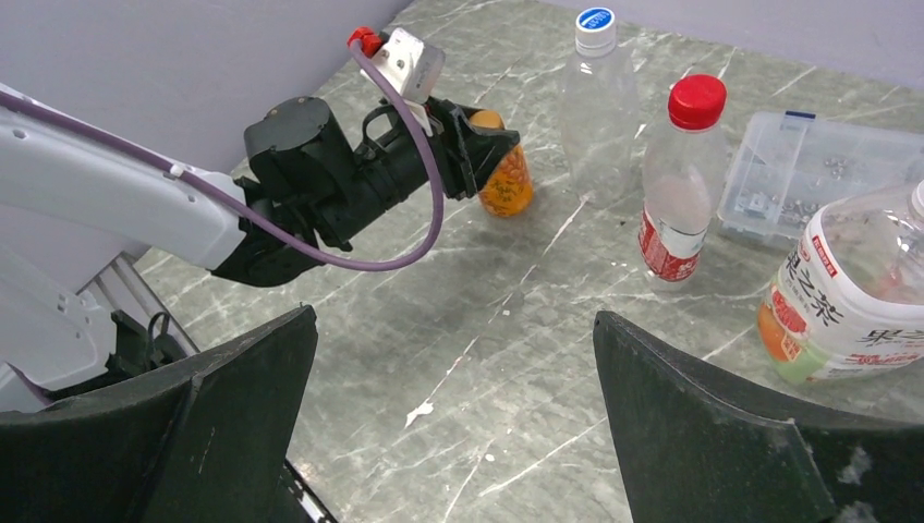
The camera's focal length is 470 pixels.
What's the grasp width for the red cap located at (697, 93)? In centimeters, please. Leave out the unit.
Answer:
3
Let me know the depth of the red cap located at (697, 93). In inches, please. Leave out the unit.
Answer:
11
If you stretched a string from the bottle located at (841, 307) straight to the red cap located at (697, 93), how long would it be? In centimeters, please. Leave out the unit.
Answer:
15
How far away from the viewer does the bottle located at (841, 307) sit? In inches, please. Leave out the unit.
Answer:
11
